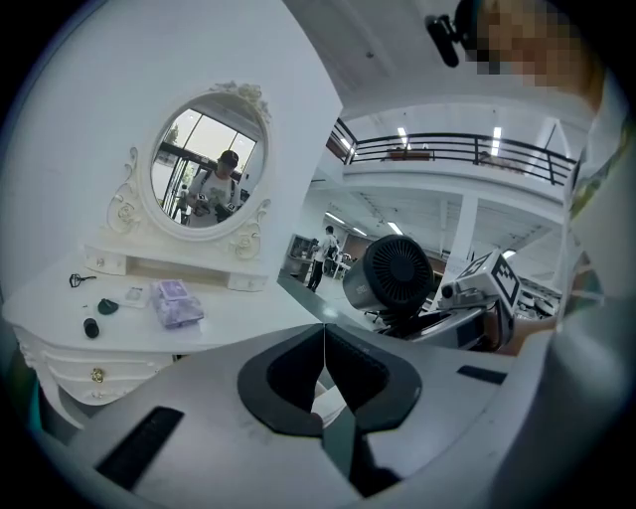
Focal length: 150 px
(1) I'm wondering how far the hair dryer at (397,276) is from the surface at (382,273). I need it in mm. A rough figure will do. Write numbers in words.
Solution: fifteen millimetres
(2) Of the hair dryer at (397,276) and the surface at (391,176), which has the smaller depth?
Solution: the hair dryer at (397,276)
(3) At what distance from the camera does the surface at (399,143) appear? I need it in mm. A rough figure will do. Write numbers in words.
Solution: two thousand four hundred seventy-two millimetres
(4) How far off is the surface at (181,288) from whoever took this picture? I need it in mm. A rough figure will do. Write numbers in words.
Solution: three hundred nine millimetres
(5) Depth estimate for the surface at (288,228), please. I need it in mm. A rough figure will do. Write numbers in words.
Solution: eight hundred forty-three millimetres
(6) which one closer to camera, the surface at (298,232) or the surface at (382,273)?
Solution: the surface at (382,273)
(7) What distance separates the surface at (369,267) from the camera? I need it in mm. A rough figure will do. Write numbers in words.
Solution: one hundred twenty millimetres
